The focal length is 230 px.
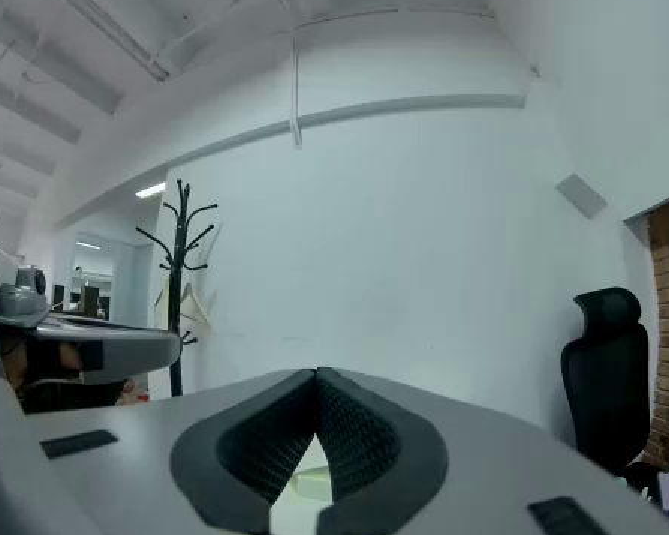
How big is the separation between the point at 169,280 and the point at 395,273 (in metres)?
0.984

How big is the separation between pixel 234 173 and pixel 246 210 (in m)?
0.292

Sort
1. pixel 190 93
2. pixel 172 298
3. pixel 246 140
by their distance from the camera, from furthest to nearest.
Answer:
pixel 190 93
pixel 246 140
pixel 172 298

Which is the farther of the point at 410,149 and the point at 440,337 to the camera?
the point at 410,149

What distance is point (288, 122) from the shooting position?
3.696 feet

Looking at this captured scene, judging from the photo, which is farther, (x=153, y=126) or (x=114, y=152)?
(x=114, y=152)

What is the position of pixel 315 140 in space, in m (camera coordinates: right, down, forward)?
(-0.096, -0.685, 1.114)

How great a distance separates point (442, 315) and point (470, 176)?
62.6 centimetres

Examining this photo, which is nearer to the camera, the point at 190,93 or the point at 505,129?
the point at 505,129

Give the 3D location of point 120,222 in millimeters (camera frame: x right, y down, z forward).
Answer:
(-2382, -489, 1877)

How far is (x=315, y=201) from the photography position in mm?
1049

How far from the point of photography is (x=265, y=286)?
103.0 centimetres

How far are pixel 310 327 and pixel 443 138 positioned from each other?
42.66 inches

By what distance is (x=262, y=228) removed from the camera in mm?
1088

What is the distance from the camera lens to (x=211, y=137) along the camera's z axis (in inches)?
49.17

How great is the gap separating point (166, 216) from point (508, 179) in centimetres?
198.2

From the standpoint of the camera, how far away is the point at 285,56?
1.256 m

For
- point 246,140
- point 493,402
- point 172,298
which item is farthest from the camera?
point 246,140

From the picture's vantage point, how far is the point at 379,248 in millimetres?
947

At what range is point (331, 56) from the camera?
1.141m

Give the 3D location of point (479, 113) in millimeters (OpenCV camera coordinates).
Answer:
(772, -787, 939)

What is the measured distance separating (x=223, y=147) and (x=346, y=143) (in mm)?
822

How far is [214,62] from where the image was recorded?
1.495m
